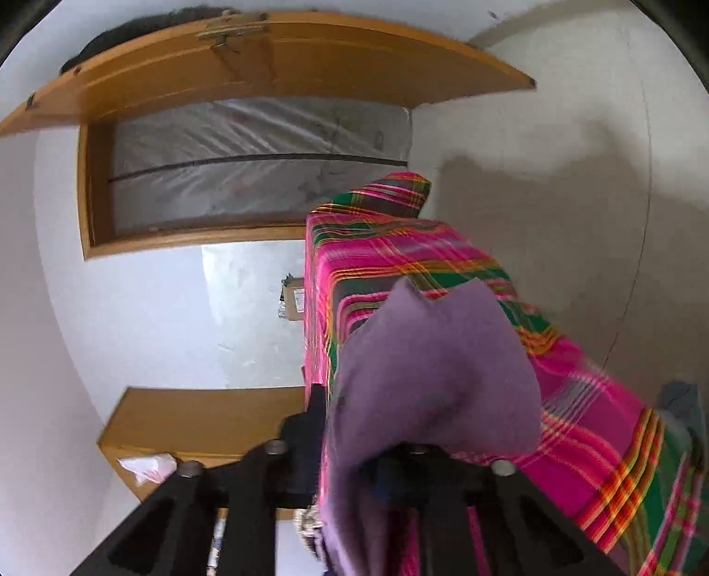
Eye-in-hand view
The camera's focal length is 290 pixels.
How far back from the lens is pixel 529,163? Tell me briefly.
The z-distance from the camera to pixel 529,163 is 30.2 in.
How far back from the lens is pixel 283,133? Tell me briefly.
The z-distance from the camera to pixel 283,133 is 57.9 in.
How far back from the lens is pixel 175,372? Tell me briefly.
The z-distance from the camera to pixel 175,372 is 61.0 in.
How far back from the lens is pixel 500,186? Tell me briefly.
The z-distance from the camera to pixel 500,186 is 36.7 in.
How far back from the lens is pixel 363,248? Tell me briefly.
The z-distance from the camera to pixel 363,248 is 13.9 in.
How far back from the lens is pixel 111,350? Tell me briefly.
The z-distance from the camera to pixel 111,350 is 54.8 in.
